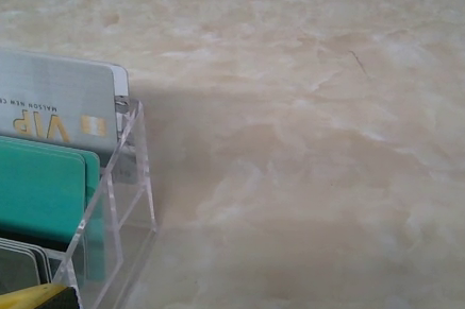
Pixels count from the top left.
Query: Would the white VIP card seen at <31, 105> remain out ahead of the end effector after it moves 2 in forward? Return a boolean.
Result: True
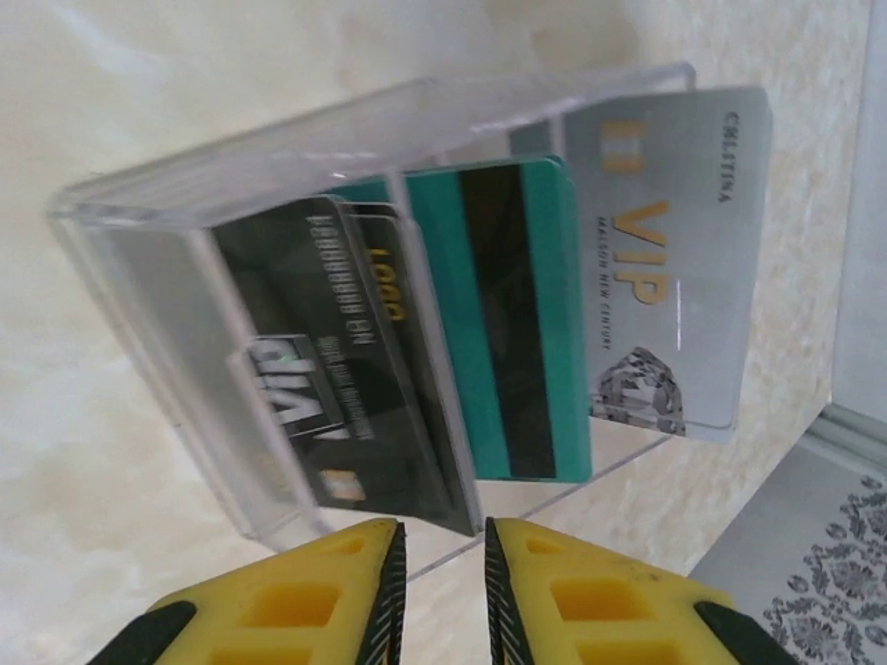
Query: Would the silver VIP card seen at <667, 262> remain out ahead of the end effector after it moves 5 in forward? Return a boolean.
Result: False
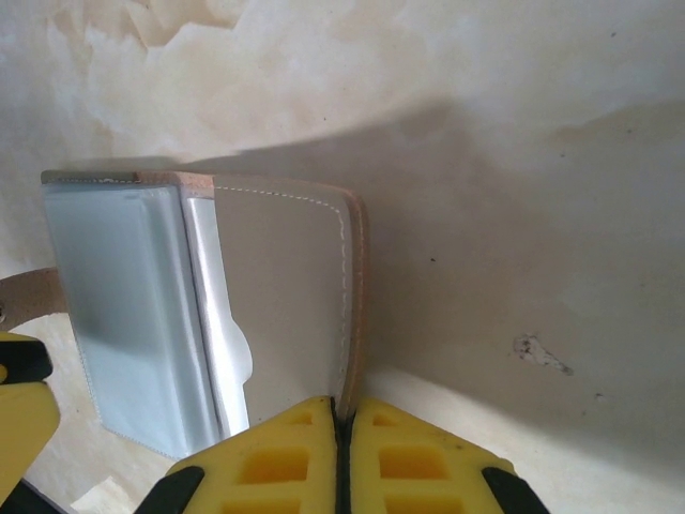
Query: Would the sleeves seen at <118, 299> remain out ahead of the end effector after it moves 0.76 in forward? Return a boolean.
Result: True
